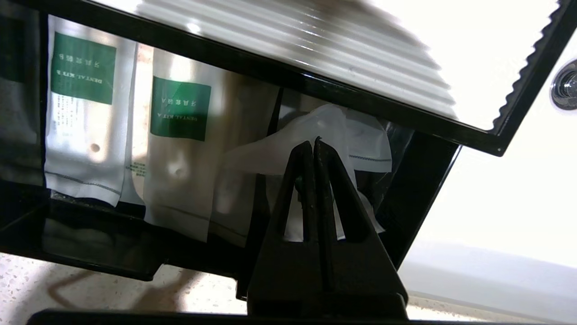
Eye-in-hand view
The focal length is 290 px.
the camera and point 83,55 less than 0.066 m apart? no
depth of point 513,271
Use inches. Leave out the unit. 13.0
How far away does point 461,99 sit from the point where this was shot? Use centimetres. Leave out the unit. 11.2
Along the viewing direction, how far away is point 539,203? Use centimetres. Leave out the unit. 35.9
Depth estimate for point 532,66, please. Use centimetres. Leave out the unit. 11.0
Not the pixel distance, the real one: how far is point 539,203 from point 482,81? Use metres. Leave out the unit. 0.355
